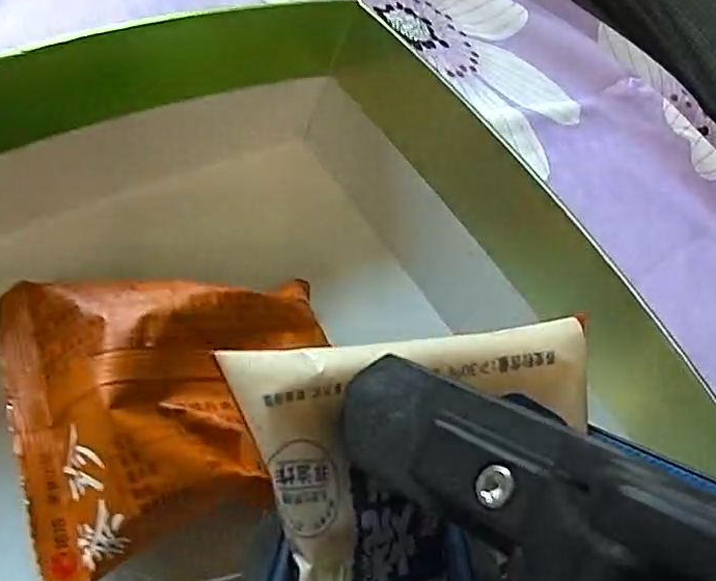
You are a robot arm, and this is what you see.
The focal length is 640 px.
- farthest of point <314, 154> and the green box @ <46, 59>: point <314, 154>
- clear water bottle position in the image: Not in this picture
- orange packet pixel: <130, 403>
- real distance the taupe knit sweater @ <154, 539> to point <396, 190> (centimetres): Taupe knit sweater not found
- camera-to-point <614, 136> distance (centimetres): 39.7
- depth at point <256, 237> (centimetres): 22.4
